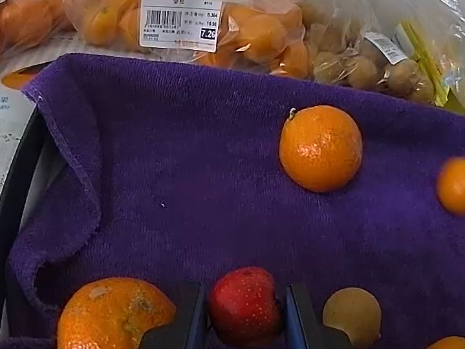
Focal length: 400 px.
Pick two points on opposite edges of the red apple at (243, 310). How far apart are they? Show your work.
True span ≈ 2.3 cm
Edges: (235, 270), (252, 346)
Span in pixels = √((252 − 235)² + (346 − 270)²) = 78 px
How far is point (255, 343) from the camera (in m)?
0.11
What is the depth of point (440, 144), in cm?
25.1
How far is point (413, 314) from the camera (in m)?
0.17
